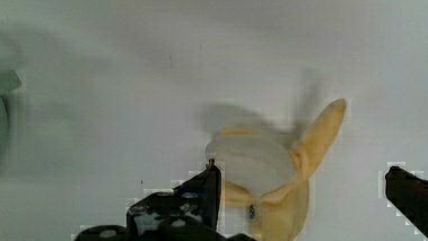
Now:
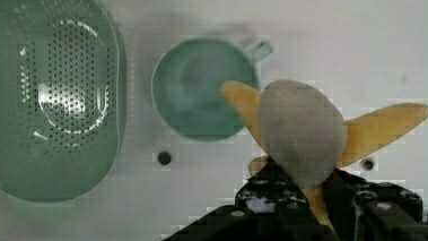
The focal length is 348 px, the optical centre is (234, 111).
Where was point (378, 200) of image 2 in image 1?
on the gripper
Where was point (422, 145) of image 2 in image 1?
out of view
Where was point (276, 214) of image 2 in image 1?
on the gripper
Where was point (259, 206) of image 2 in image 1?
on the gripper
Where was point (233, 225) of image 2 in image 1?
on the gripper
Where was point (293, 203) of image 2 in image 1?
on the gripper
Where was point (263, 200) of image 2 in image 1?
on the gripper
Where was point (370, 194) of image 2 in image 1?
on the gripper
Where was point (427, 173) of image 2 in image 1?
out of view
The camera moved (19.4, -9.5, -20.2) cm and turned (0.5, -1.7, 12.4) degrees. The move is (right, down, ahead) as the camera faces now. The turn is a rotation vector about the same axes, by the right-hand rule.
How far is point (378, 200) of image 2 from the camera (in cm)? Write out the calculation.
Match in image 1: it moves with the camera, so can't triangulate
Estimated depth ≈ 12.2 cm
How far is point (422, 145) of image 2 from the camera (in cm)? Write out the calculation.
Match in image 1: out of view, so can't triangulate
Estimated depth ≈ 43.3 cm
